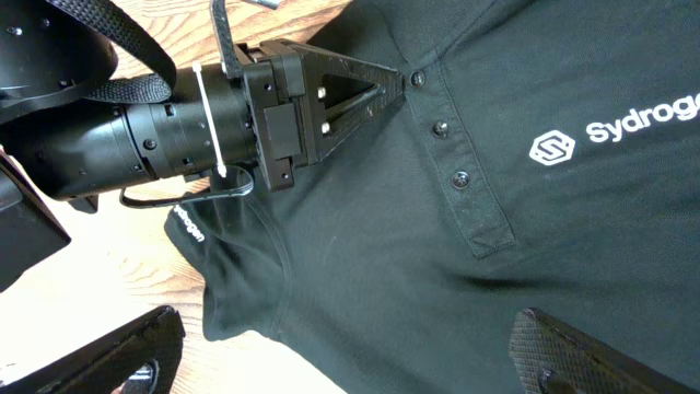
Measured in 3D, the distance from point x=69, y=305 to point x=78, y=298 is 0.031 metres.
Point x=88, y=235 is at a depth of 0.485 metres.
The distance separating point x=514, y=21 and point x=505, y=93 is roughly 0.045 metres.
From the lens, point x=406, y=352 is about 0.270 metres away.
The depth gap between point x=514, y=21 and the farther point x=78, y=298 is 0.282 metres.
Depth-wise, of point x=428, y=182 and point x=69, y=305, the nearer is point x=428, y=182.
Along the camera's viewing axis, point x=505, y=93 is 0.229 metres out.
